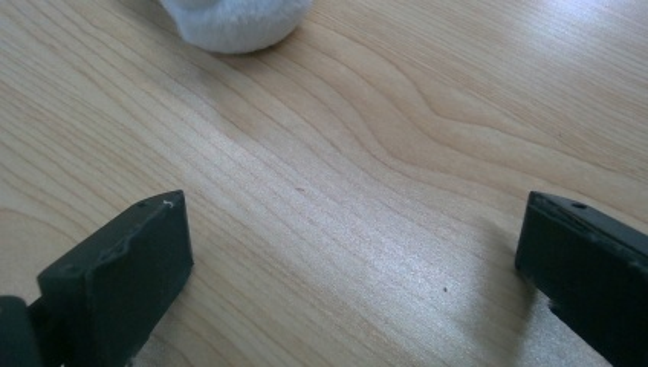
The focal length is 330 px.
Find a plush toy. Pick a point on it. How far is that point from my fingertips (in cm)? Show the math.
Where the fingertips would meet: pixel (349, 202), depth ≈ 11.2 cm
Plush toy: pixel (225, 26), depth ≈ 10.6 cm
Forward = object depth − fingertip depth = 10.6 − 11.2 = -0.6 cm
Right of the fingertips ≈ -4.0 cm
Down from the fingertips ≈ -5.7 cm
Total distance = √(forward² + right² + down²) = √((-0.6)² + (-4.0)² + (-5.7)²) = 7.0 cm
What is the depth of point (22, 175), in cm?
11.1
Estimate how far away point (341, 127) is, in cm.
11.8
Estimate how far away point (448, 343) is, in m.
0.09
